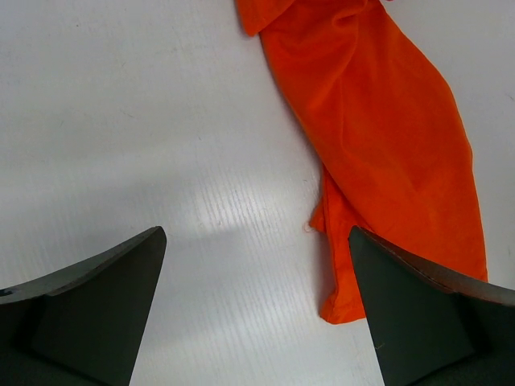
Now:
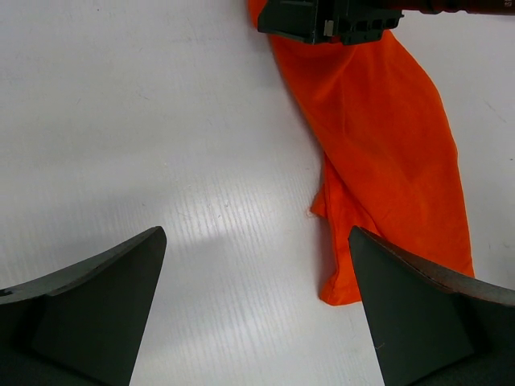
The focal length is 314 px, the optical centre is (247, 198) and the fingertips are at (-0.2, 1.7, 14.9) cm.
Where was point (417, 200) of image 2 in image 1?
[425, 210]
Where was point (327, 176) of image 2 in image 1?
[326, 189]
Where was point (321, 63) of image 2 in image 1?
[317, 68]
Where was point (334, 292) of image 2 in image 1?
[334, 312]
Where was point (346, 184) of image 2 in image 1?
[346, 196]
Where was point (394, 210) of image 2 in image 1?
[399, 222]
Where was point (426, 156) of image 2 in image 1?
[435, 161]
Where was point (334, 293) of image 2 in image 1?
[334, 312]
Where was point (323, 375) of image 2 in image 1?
out of view
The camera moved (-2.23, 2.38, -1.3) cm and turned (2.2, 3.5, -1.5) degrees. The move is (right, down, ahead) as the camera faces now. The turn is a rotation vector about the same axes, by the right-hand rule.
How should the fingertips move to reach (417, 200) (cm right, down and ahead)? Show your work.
In image 1: (425, 210)
Lens distortion: small
With the camera's turn undone = (425, 210) rotated by (-2.2, -3.5, 1.5) degrees = (400, 226)
Parallax in y = 226 - 200 = 26 px
Pixels from centre = 226 - 198 = 28 px
Depth = (focal length * move down - pixels from centre * move ahead) / parallax = (314 * 2.38 - 28 * (-1.3)) / 26 = (747.32 - (-36.4)) / 26 = 783.72 / 26 = 30.1 cm
Right of the camera: about 16.7 cm
Down from the camera: about 0.2 cm
Offset = (right, down, depth) - fingertips = (16.7, 0.2, 30.1) - (-0.2, 1.7, 14.9) = (16.9, -1.5, 15.2) cm
Between the fingers? no
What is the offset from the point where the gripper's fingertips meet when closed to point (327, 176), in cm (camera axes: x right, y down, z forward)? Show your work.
In image 1: (326, 189)
Lens distortion: small
With the camera's turn undone = (326, 189) rotated by (-2.2, -3.5, 1.5) degrees = (306, 203)
Parallax in y = 203 - 176 = 27 px
Pixels from centre = 203 - 198 = 5 px
Depth = (focal length * move down - pixels from centre * move ahead) / parallax = (314 * 2.38 - 5 * (-1.3)) / 27 = (747.32 - (-6.5)) / 27 = 753.82 / 27 = 27.9 cm
Right of the camera = (x - centre x) * depth / focal length = (327 - 247) * 27.9 / 314 = 7.1 cm
Down from the camera = (y - centre y) * depth / focal length = (176 - 198) * 27.9 / 314 = -2.0 cm
Offset = (right, down, depth) - fingertips = (7.1, -2.0, 27.9) - (-0.2, 1.7, 14.9) = (7.3, -3.7, 13.0) cm
Between the fingers? no
